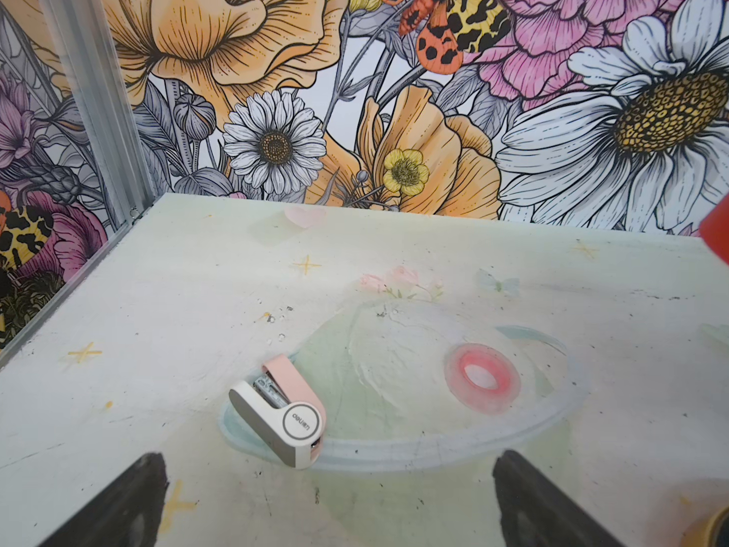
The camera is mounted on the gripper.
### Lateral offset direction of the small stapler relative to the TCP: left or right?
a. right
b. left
b.

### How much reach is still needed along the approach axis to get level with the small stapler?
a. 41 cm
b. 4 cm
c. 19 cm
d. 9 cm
d.

